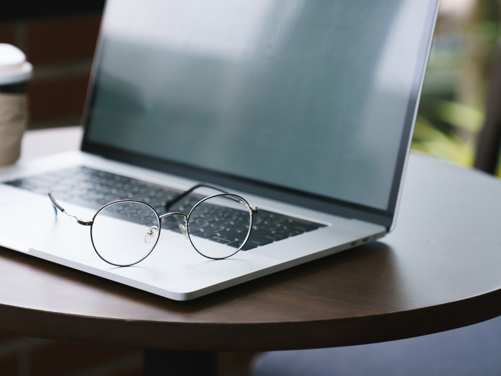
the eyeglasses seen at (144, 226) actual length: 15 centimeters.
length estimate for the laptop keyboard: 28 centimeters.
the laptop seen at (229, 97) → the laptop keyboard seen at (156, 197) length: 12 centimeters.
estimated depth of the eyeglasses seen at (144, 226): 109 centimeters.
